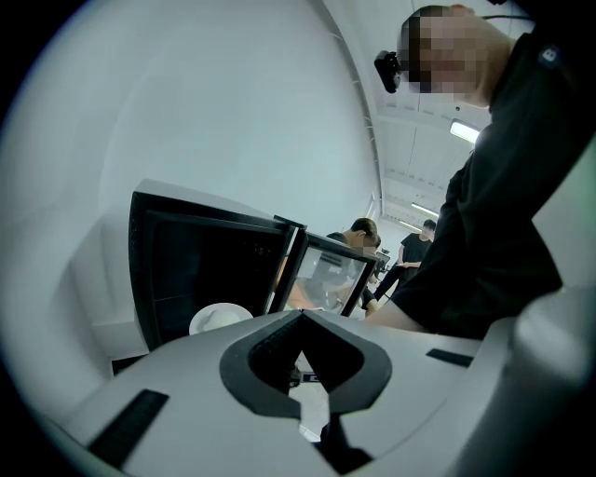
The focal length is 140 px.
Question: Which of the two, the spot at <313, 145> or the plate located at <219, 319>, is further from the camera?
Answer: the spot at <313, 145>

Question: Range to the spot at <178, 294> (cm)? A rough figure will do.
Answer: 45 centimeters

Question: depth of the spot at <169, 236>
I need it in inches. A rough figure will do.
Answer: 15 inches

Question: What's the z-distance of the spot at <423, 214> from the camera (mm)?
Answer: 3752 millimeters

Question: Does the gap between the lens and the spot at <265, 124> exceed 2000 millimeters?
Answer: no

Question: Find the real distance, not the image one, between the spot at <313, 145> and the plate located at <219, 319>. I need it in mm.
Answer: 1388 millimeters

